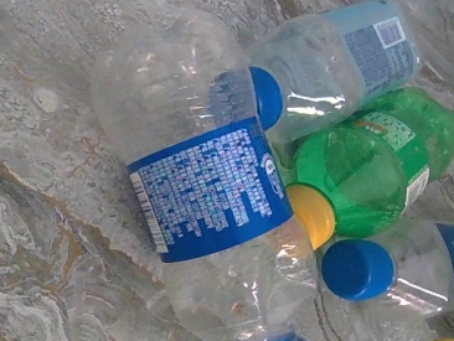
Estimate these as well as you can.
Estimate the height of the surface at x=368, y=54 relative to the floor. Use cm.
It's 5.7 centimetres up.

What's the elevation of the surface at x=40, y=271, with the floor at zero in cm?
It's 0.0 centimetres up.

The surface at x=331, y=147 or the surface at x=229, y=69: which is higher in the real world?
It's the surface at x=229, y=69.

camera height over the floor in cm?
The camera is at 17.7 centimetres.

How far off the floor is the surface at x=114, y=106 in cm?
Its height is 3.0 centimetres.

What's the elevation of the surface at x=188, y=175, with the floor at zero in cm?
It's 4.7 centimetres up.

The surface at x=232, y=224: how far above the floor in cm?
It's 5.2 centimetres up.

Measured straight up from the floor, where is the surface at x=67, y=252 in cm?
Its height is 0.0 centimetres.

